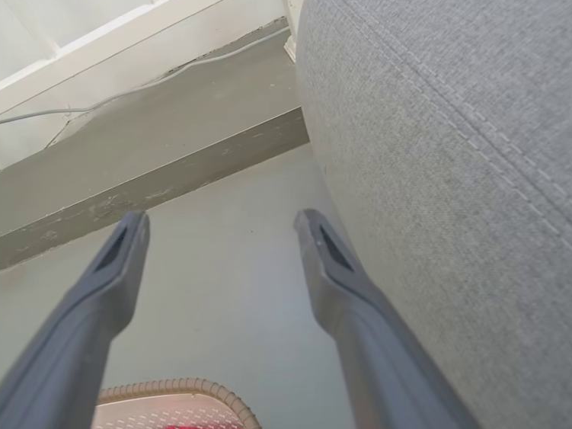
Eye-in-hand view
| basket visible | yes |
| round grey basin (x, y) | no round grey basin visible |
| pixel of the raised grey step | (117,177) |
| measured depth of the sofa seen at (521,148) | 0.130 meters |
